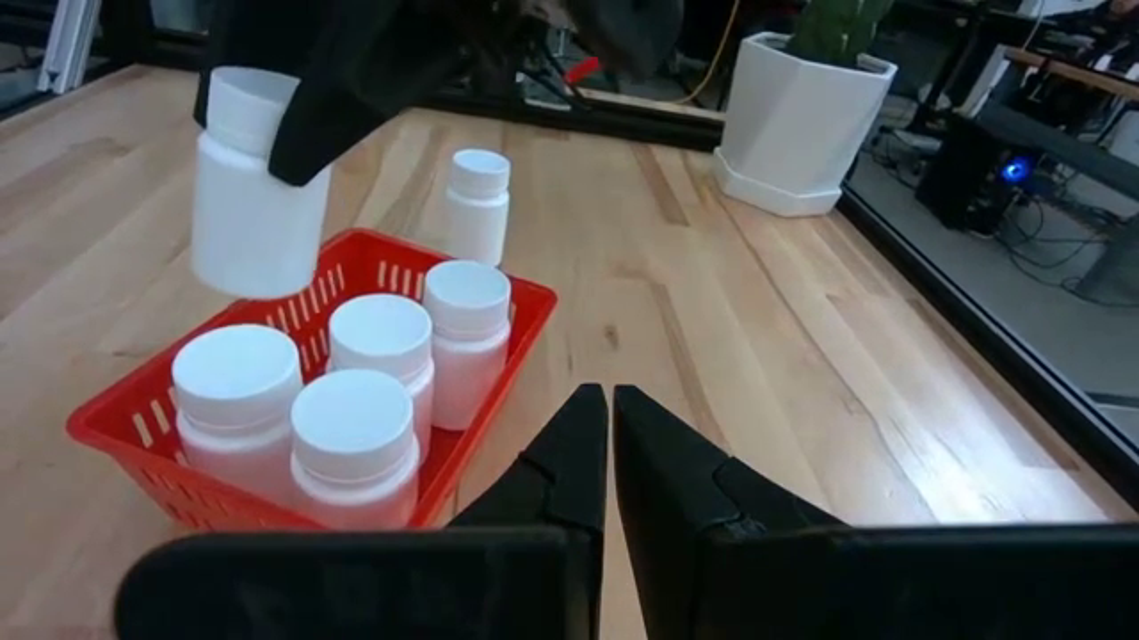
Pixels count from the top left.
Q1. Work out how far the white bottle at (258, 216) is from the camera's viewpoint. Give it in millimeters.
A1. 186 mm.

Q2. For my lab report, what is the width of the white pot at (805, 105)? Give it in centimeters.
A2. The white pot at (805, 105): about 12.6 cm.

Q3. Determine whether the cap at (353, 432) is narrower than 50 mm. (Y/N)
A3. Y

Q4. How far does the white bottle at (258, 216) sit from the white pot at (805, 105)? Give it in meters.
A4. Approximately 0.459 m.

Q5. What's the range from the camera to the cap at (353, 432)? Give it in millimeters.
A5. Somewhere near 171 mm.

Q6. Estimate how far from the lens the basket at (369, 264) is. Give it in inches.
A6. Roughly 11.5 in from the viewpoint.

